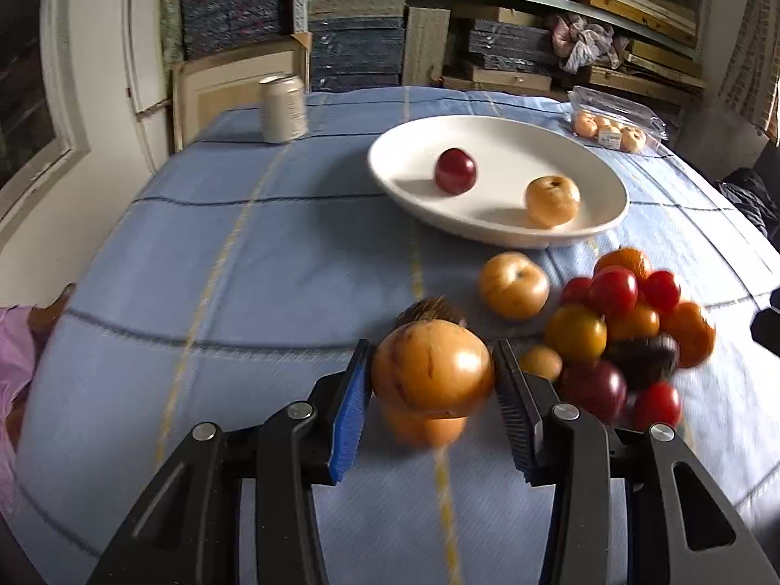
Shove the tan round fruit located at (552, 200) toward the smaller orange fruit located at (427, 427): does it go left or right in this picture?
left

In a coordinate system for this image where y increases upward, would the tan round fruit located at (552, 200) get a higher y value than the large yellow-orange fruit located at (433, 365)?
yes

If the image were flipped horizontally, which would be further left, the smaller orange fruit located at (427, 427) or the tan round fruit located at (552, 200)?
the tan round fruit

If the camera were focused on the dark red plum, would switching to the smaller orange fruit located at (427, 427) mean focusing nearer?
yes

